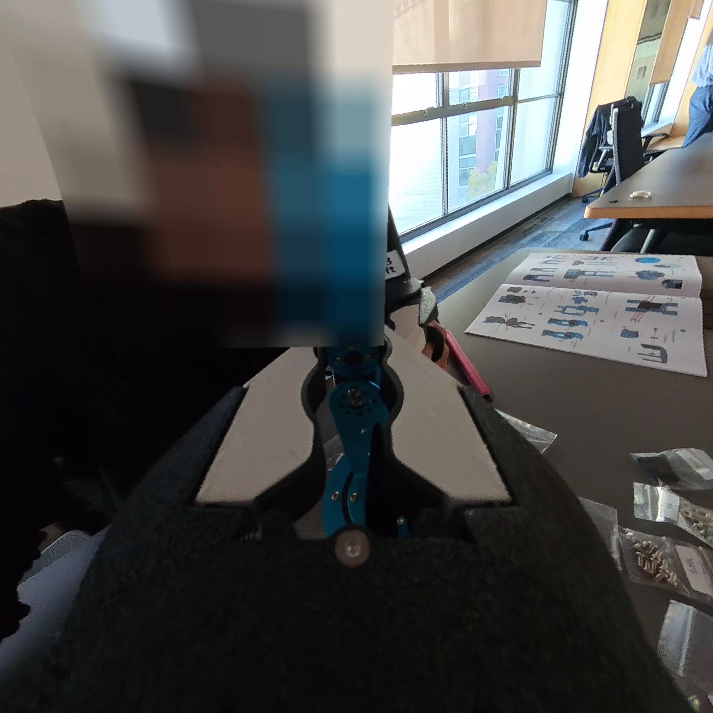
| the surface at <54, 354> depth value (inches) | 11.1 |
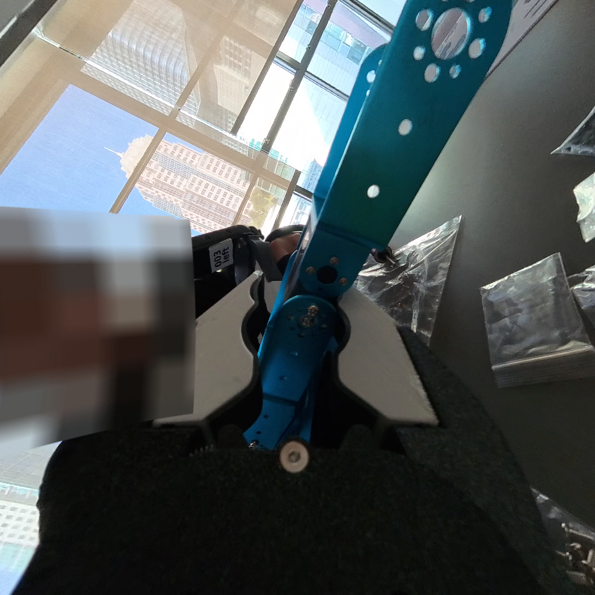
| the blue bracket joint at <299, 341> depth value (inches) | 4.2 |
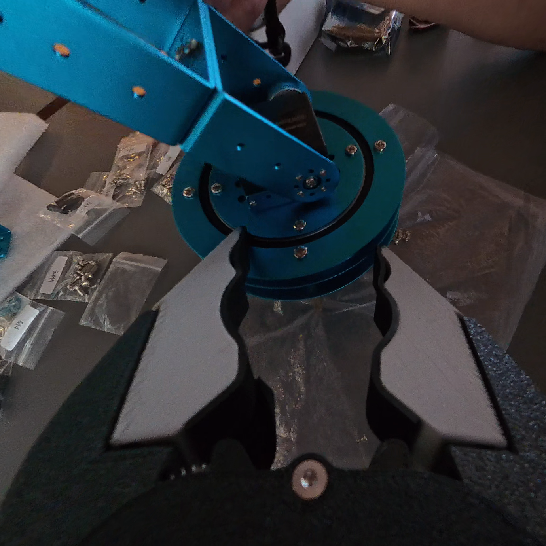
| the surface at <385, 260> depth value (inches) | 4.5 |
